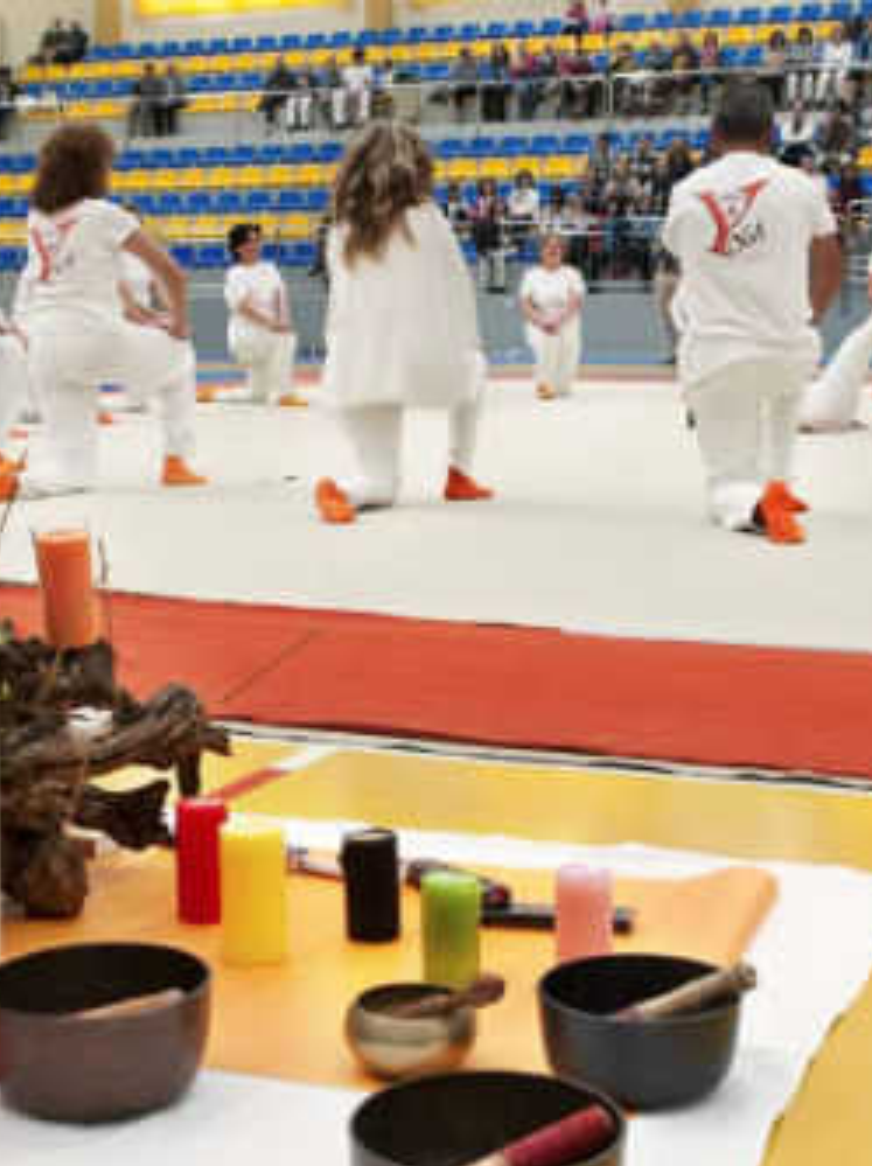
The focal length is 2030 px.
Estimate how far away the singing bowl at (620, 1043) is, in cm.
198.5
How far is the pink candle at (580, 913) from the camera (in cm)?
236.1
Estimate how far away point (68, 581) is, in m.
2.811
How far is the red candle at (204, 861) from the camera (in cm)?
266.2
